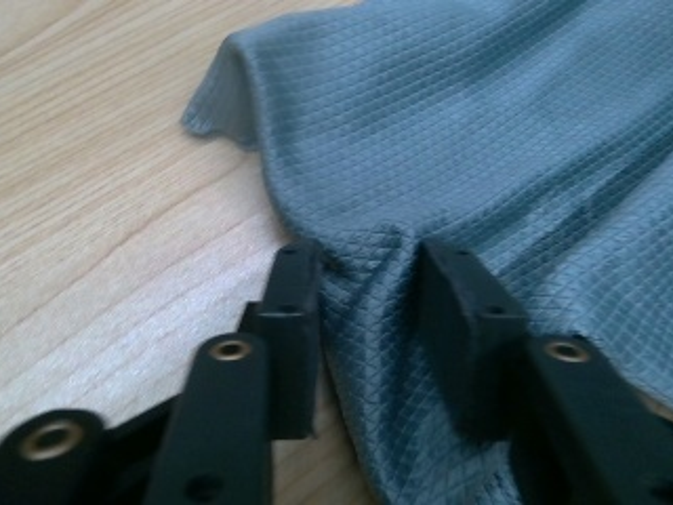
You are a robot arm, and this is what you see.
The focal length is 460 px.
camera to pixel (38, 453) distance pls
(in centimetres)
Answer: Roughly 5.3 centimetres from the viewpoint.
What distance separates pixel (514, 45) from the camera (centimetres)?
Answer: It's 13.4 centimetres away.
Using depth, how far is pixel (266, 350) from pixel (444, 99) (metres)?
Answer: My estimate is 0.088 metres.
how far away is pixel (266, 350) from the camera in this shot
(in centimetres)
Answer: Depth: 6.8 centimetres.
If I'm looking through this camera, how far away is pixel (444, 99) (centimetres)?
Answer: Its depth is about 12.4 centimetres.
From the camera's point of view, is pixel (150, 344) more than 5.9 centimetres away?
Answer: Yes
